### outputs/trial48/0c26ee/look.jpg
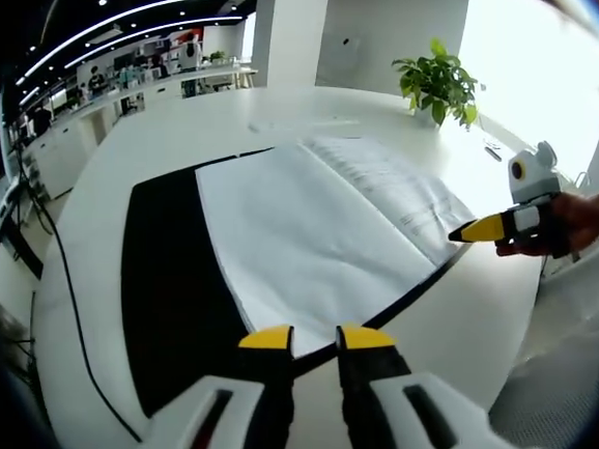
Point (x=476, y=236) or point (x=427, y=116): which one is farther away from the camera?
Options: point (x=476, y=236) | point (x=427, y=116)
point (x=427, y=116)
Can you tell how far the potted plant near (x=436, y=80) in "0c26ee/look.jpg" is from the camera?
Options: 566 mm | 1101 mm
566 mm
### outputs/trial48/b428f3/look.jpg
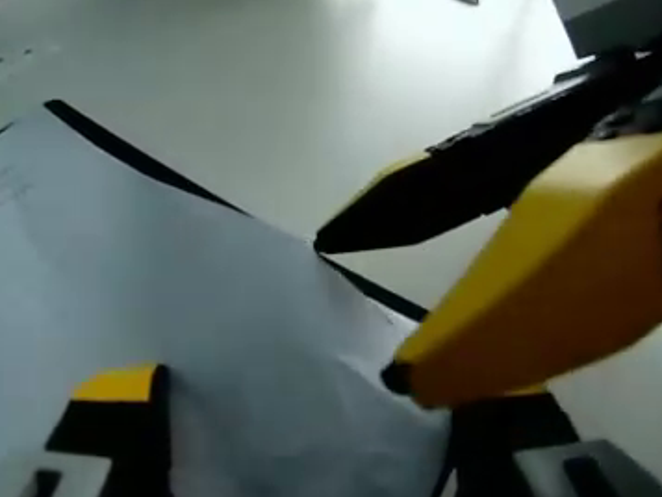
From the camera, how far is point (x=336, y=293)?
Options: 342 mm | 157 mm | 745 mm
157 mm
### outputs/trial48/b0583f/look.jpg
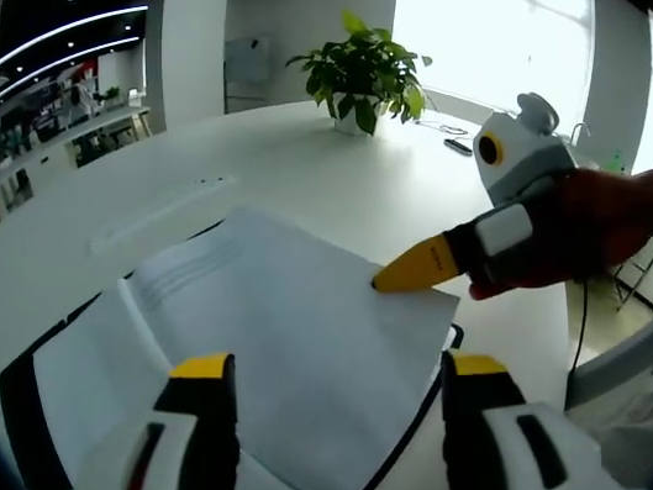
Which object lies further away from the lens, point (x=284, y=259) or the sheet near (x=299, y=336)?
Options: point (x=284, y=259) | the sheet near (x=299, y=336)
point (x=284, y=259)
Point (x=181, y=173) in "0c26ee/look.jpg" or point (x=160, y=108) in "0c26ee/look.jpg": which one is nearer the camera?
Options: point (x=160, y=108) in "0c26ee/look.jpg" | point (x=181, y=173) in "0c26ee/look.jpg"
point (x=181, y=173) in "0c26ee/look.jpg"
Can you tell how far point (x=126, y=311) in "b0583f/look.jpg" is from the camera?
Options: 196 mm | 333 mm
196 mm
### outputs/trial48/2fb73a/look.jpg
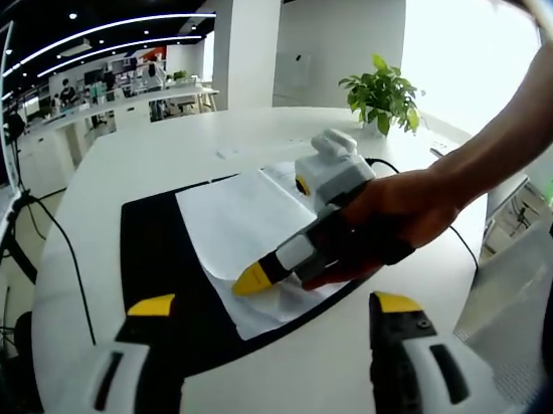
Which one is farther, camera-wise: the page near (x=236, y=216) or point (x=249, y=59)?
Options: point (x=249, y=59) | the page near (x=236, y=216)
point (x=249, y=59)
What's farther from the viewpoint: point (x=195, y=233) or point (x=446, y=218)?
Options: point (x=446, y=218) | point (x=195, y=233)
point (x=195, y=233)
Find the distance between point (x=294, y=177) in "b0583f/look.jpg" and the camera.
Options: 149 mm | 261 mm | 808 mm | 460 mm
460 mm
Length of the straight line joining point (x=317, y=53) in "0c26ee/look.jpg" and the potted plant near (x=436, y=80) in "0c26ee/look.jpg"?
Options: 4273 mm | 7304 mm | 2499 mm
2499 mm
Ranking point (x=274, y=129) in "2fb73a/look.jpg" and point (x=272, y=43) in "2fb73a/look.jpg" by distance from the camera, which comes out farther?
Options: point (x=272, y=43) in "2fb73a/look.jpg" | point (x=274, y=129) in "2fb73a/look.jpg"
point (x=272, y=43) in "2fb73a/look.jpg"
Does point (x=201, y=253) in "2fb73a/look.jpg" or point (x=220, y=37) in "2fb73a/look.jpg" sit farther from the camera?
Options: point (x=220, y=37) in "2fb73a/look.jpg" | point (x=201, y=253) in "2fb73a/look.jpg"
point (x=220, y=37) in "2fb73a/look.jpg"
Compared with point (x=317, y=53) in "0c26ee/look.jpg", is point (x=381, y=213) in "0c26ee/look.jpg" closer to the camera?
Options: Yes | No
Yes
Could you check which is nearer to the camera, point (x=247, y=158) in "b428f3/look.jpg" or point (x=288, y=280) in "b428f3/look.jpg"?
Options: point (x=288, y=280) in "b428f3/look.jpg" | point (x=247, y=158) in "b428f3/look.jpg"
point (x=288, y=280) in "b428f3/look.jpg"
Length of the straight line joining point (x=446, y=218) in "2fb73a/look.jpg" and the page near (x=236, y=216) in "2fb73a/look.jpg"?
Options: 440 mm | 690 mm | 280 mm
280 mm
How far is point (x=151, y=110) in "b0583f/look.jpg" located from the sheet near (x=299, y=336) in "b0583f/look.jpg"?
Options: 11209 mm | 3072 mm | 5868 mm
3072 mm
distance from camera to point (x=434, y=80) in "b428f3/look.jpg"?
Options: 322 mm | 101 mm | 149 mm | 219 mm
322 mm
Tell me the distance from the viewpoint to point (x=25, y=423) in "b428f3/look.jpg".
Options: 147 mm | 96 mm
96 mm
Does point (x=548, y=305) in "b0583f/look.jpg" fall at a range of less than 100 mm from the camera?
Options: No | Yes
No
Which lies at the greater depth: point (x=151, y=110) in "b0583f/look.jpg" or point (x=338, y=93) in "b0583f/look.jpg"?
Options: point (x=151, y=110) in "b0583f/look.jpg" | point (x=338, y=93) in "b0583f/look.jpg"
point (x=151, y=110) in "b0583f/look.jpg"
